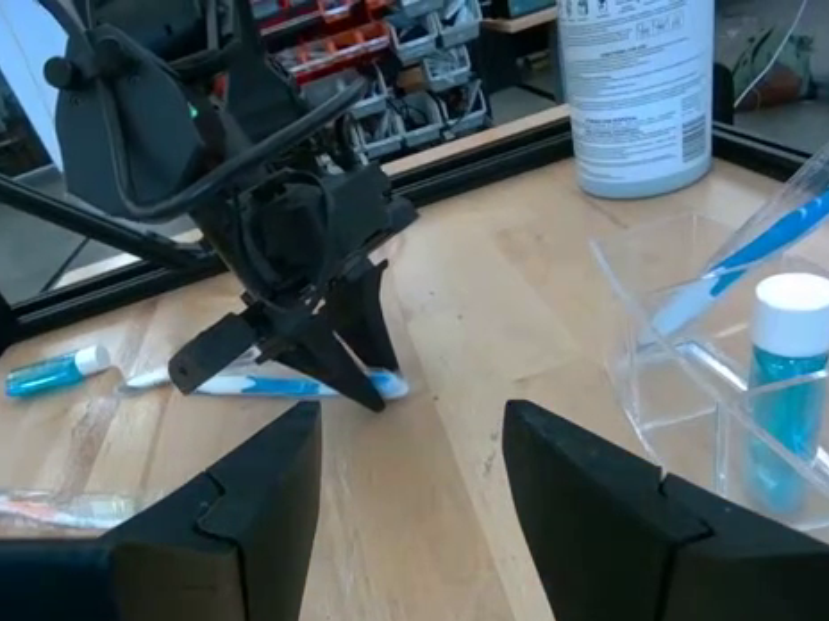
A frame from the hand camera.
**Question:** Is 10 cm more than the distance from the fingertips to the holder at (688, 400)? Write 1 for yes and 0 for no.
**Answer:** 0

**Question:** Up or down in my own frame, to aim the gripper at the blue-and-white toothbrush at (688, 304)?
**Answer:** down

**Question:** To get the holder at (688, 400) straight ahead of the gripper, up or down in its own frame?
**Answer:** down

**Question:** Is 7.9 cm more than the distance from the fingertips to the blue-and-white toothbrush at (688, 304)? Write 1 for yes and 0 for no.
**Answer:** 0

